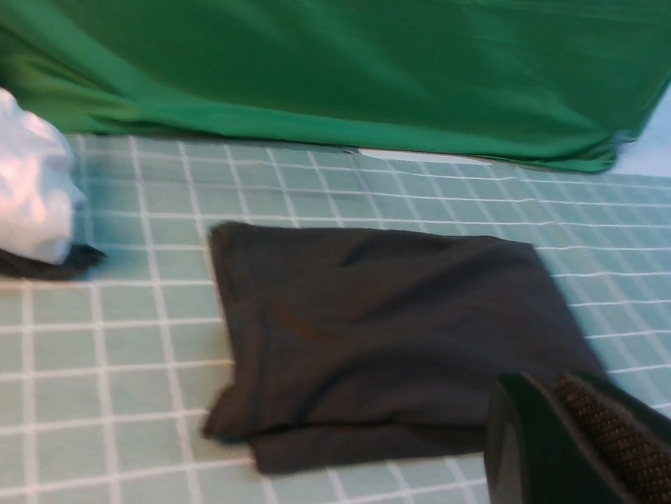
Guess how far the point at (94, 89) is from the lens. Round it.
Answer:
Roughly 61 cm
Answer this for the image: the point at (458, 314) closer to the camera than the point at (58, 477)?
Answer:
Nope
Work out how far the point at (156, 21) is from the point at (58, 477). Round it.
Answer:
Roughly 41 cm
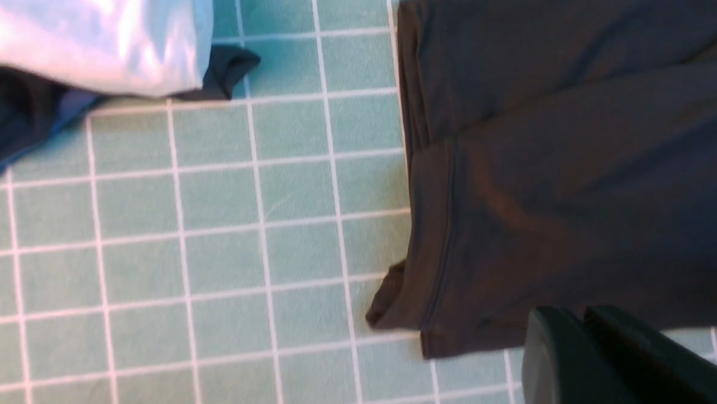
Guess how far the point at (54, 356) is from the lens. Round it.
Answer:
Roughly 32 cm
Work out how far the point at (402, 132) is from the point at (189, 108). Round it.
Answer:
Roughly 13 cm
